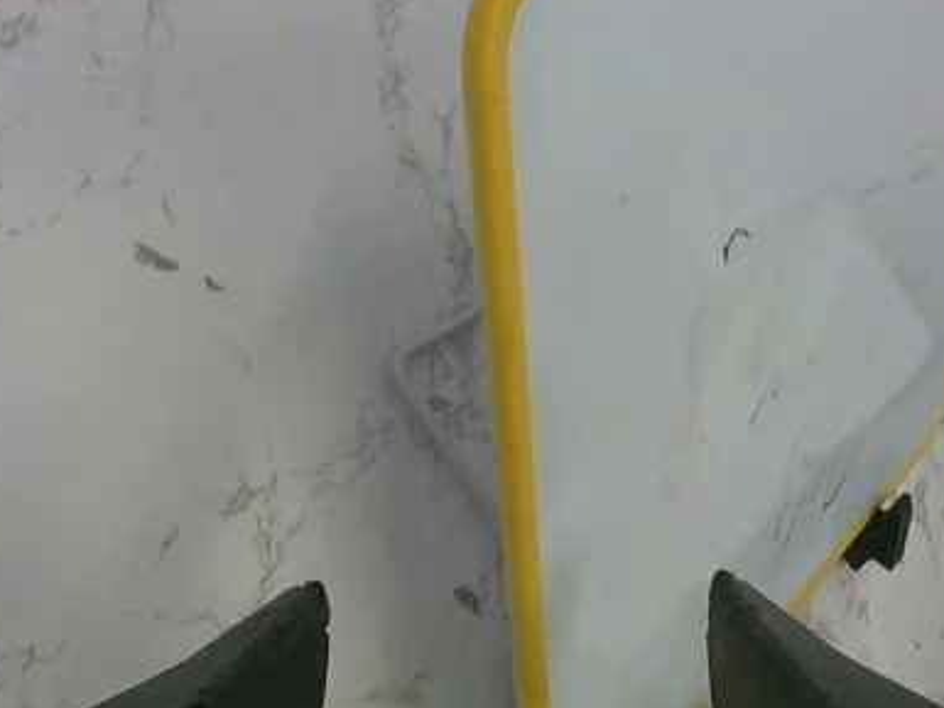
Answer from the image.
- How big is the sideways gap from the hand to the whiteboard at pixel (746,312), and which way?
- right by 57 mm
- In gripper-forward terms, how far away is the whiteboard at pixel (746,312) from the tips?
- 105 mm
